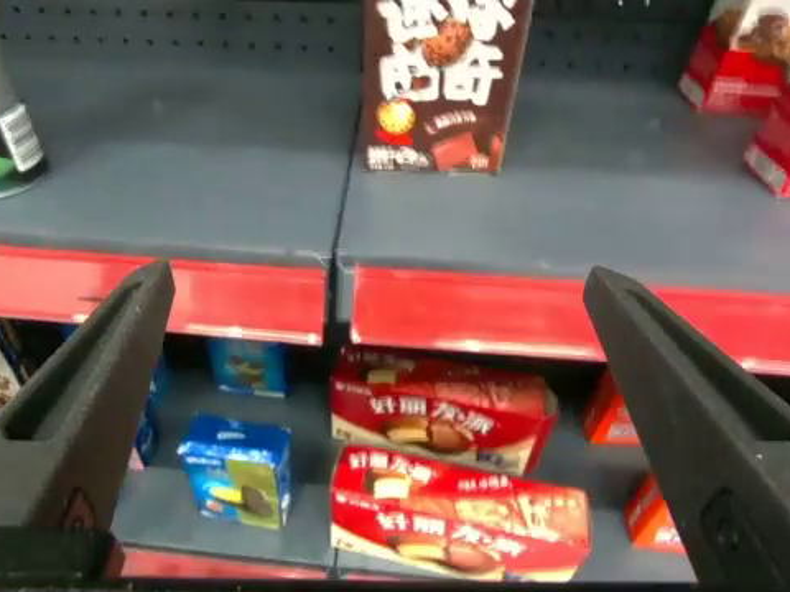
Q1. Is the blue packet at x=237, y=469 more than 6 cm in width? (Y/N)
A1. Y

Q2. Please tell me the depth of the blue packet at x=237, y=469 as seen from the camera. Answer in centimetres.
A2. 50.7

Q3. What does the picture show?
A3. A gripper faces dark grey store shelves with red edges, holding a brown box above and red, blue and orange packages below.

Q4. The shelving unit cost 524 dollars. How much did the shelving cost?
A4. The shelving unit cost 524 dollars.

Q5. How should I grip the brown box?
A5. Hold it gently by its sides so the cardboard doesn't get crushed.

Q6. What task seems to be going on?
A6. A gripper seems to be picking or arranging packaged goods on store shelves.

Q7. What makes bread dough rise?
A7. Yeast, usually

